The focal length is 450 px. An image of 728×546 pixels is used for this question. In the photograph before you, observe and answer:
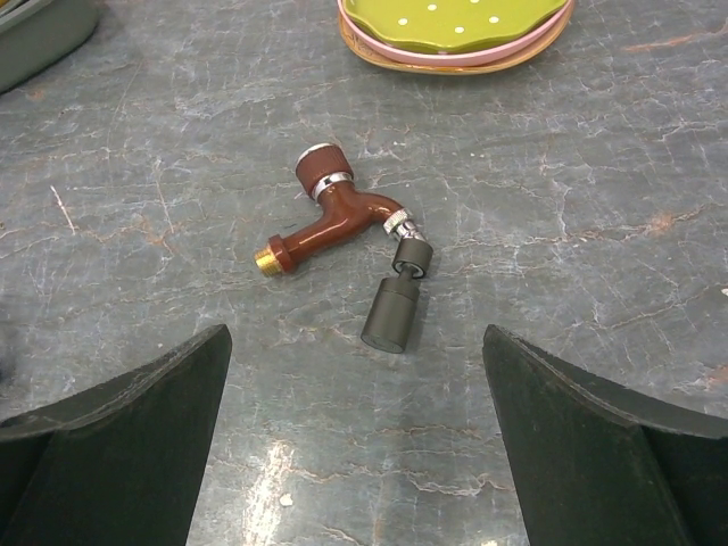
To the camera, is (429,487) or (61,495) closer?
(61,495)

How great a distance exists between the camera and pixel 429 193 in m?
0.326

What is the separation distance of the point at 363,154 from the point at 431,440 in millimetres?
218

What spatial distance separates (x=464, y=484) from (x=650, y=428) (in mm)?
197

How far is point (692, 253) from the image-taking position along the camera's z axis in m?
0.278

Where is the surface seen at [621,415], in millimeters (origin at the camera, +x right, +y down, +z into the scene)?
(45, 24, 76)

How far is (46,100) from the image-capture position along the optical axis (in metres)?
0.444

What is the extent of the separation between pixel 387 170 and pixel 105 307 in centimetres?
23.4

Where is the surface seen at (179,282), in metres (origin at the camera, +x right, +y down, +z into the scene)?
(-0.134, 0.006, 0.325)

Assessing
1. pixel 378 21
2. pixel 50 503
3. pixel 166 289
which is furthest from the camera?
pixel 378 21

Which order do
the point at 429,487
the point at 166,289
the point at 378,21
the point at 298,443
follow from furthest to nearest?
the point at 378,21 → the point at 166,289 → the point at 298,443 → the point at 429,487

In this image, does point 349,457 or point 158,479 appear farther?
point 349,457

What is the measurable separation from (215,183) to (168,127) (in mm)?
89

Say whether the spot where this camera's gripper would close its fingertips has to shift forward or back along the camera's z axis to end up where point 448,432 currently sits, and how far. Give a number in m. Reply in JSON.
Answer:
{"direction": "forward", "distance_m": 0.104}

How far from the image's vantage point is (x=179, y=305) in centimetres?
31.7

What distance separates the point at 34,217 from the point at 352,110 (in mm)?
286

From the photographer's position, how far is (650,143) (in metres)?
0.317

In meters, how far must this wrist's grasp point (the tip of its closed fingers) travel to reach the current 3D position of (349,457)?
0.136

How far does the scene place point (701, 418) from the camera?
0.244 ft

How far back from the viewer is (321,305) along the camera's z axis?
0.300 m

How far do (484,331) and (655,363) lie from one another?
97mm

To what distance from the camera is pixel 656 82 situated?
0.341 metres

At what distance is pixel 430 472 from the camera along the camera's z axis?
9.65 inches

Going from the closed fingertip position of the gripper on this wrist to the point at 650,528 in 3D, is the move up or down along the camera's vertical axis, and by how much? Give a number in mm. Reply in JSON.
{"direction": "down", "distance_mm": 18}

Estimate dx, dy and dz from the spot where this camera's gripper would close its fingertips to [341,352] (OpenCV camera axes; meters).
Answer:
(-0.011, 0.029, 0.135)

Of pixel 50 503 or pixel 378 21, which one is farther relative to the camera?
pixel 378 21

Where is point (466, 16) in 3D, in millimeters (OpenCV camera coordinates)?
(85, -208, 356)
